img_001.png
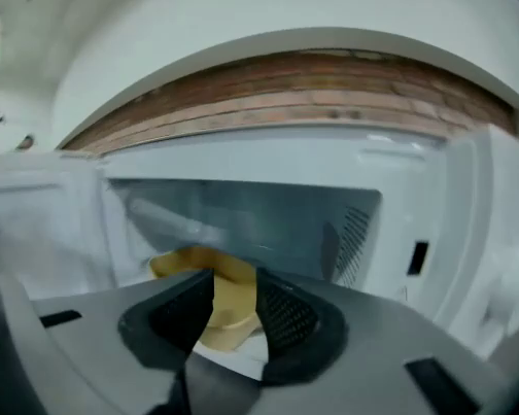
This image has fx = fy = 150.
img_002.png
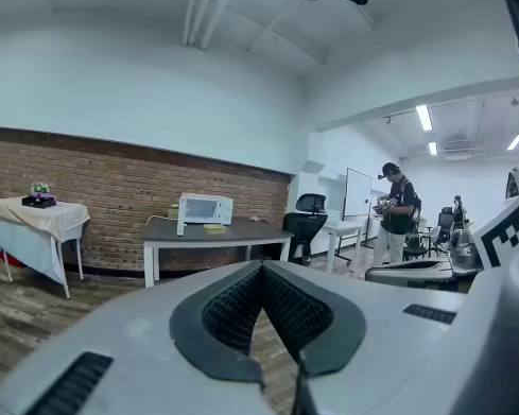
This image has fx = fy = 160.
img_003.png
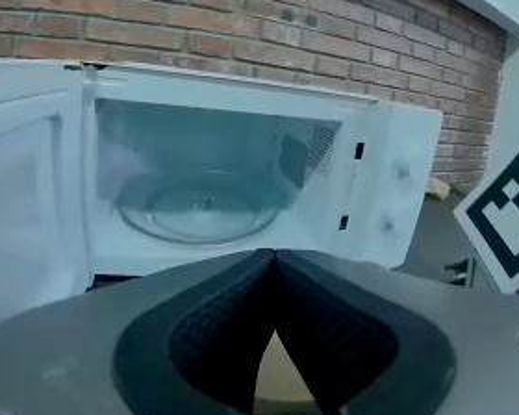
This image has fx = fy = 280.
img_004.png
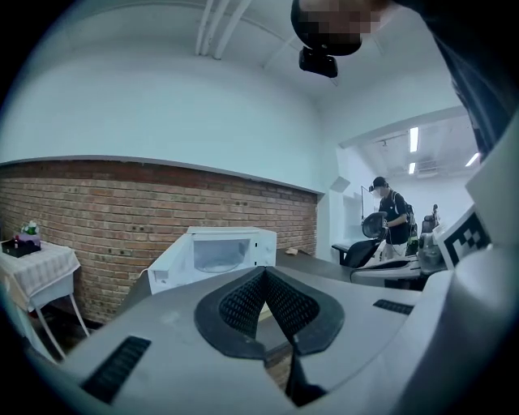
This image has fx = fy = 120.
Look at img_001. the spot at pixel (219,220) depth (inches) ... 15.2
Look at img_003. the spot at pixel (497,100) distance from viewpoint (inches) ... 38.6
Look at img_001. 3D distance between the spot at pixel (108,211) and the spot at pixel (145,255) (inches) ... 4.0
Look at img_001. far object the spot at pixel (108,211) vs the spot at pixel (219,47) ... spot at pixel (219,47)
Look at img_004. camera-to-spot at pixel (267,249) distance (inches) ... 24.1
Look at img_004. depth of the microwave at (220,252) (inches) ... 24.4
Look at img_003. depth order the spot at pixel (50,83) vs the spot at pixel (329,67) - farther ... spot at pixel (329,67)
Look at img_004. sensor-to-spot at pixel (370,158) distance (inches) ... 121.2
